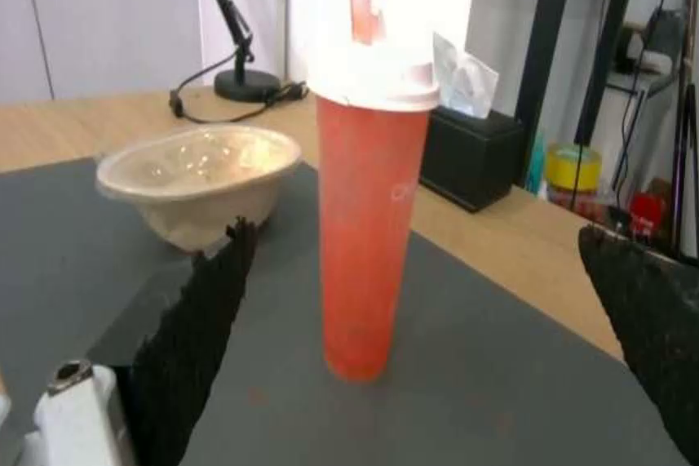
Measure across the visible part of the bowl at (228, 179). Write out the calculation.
Real size ≈ 17.3 cm
Endpoints: (136, 206), (300, 158)
Size in pixels = √((300 − 136)² + (206 − 158)²) = 171 px
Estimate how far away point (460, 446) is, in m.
0.318
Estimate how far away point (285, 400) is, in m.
0.329
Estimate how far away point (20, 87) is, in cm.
98.9
